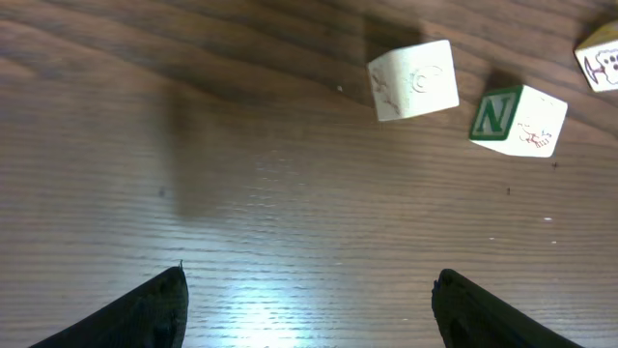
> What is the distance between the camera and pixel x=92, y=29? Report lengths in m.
0.136 metres
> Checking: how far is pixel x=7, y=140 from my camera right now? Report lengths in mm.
134 millimetres
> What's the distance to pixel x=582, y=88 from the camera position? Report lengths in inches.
7.9 inches
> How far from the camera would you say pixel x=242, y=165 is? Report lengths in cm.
15.8 centimetres
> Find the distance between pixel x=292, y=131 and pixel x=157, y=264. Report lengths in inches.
3.7 inches
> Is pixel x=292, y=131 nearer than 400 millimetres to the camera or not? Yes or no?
Yes
